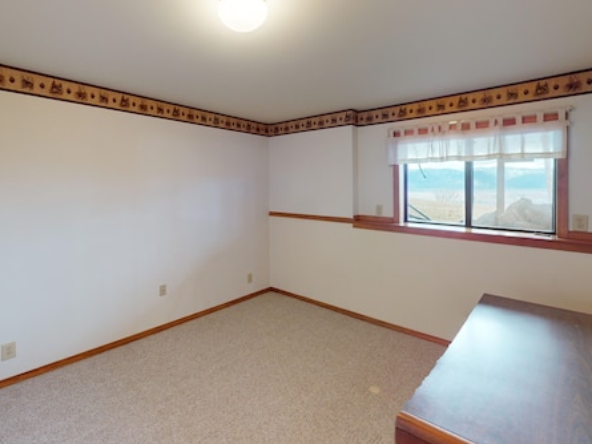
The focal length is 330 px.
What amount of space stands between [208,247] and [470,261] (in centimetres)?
260

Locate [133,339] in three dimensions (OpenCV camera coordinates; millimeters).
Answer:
(-1538, 1104, 2964)

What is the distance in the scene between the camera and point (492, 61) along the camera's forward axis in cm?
237

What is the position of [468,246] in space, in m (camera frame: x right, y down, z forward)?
(1.49, 0.21, 3.11)

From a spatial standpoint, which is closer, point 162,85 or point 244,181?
point 162,85

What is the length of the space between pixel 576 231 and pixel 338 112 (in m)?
2.33

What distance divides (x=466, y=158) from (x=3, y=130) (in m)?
3.74

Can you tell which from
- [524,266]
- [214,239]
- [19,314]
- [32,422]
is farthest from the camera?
[214,239]

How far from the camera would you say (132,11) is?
1523 mm

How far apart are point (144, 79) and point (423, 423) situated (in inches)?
108

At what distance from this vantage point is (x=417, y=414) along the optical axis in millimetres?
1145

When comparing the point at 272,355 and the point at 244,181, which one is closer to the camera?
the point at 272,355

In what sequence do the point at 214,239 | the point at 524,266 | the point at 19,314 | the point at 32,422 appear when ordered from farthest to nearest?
the point at 214,239 > the point at 524,266 > the point at 19,314 > the point at 32,422

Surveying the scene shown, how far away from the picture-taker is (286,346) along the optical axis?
9.90 feet

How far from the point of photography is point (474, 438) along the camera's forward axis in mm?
1063

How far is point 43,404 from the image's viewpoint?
6.61 feet

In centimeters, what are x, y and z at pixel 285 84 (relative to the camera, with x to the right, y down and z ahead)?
(-11, -112, 270)

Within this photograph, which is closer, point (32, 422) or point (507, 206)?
point (32, 422)

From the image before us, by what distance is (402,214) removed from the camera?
3.65 meters

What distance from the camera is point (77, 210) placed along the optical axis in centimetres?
255

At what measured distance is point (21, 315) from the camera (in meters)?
2.25

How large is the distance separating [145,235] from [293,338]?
5.68ft

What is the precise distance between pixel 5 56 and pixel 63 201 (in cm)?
105
